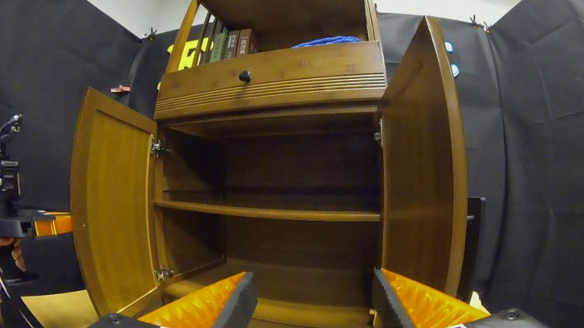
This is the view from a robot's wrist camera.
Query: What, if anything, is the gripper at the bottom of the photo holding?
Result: The gripper is not holding anything.
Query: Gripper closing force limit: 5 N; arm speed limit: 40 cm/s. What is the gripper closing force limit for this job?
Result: 5 N
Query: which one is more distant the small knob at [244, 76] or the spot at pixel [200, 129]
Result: The spot at pixel [200, 129].
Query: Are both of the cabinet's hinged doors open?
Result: Yes, both hinged doors are open.
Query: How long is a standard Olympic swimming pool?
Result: A standard Olympic swimming pool is 50 metres long.
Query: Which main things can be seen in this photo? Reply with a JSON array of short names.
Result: ["wooden cabinet", "cabinet doors", "drawer", "round knob", "shelf", "books", "blue item", "black curtains", "orange and black gripper fingers"]
